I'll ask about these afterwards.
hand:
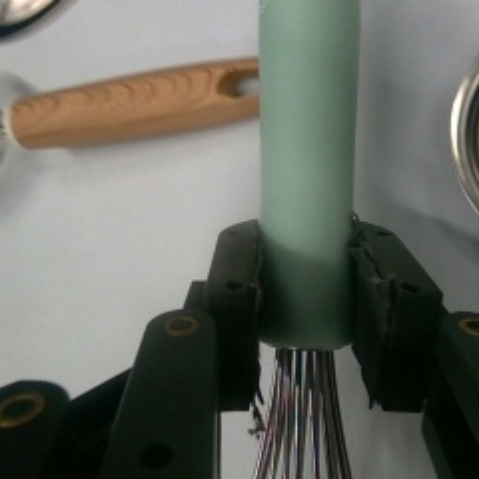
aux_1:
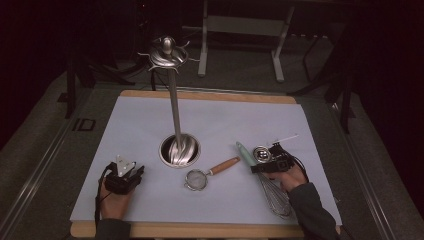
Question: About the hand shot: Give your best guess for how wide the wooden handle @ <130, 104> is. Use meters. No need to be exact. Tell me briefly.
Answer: Around 0.02m across.

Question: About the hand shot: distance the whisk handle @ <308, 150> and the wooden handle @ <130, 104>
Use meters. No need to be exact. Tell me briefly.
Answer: It's about 0.09m.

